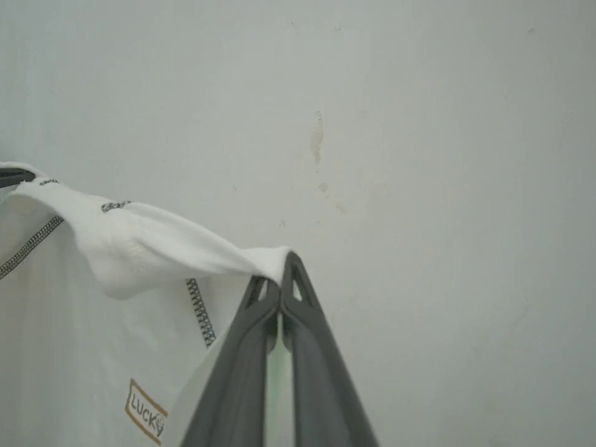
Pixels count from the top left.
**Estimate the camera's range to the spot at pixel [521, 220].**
21.4 cm

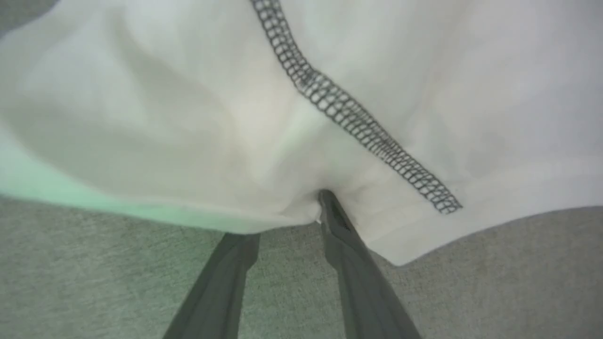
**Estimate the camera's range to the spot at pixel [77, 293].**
8.2 cm

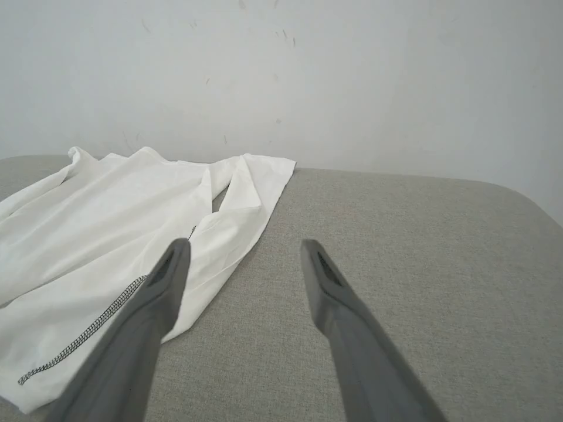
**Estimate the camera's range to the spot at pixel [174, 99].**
64.9 cm

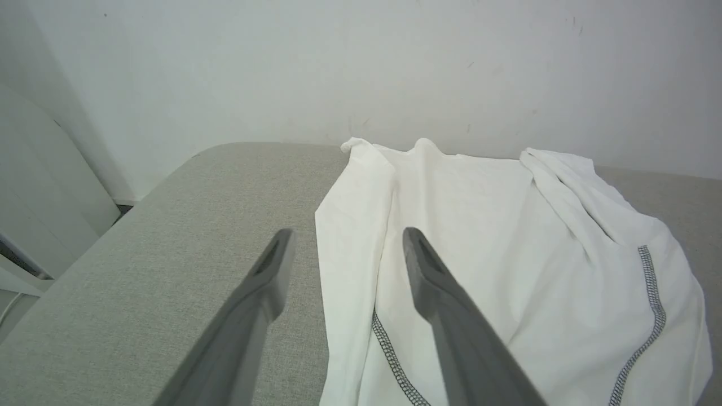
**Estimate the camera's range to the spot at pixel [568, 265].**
28.8 cm

